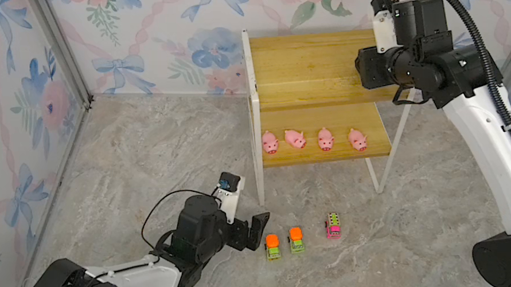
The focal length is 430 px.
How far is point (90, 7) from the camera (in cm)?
103.8
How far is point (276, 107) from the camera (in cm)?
75.7
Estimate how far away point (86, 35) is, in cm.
109.9
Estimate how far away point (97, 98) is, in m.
1.23
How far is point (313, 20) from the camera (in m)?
1.07
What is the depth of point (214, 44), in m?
1.13
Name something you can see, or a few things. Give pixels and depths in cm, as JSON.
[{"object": "pink green toy truck", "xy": [334, 231], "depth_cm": 93.9}, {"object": "pink toy pig", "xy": [357, 140], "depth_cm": 89.7}, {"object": "white frame wooden shelf", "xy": [311, 106], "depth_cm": 76.8}]
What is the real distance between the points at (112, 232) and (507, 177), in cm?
80.0
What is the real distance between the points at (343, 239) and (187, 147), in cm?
45.7
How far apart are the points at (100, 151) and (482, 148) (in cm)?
90.6
